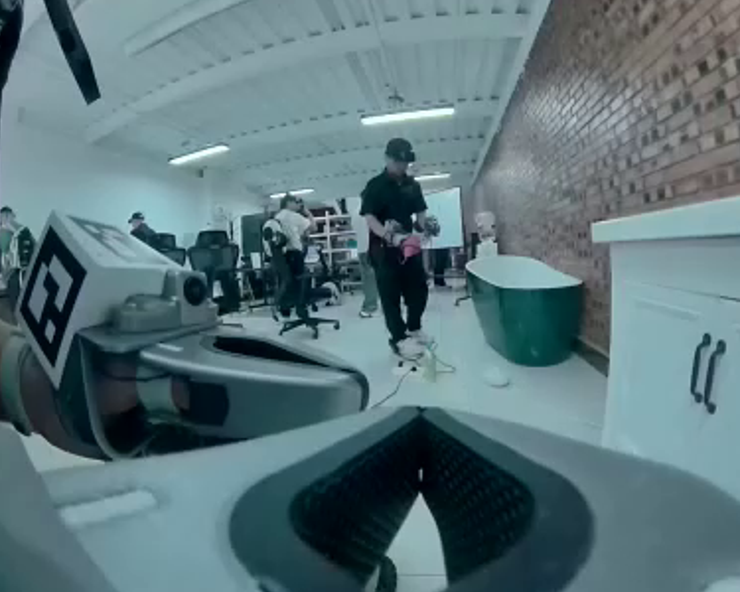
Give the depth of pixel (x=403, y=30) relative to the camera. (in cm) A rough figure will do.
Roughly 207 cm.
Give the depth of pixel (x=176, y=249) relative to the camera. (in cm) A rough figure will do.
Roughly 282 cm.
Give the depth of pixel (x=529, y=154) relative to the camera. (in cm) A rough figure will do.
Roughly 229 cm.
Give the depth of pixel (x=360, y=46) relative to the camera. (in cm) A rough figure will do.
Roughly 221 cm.
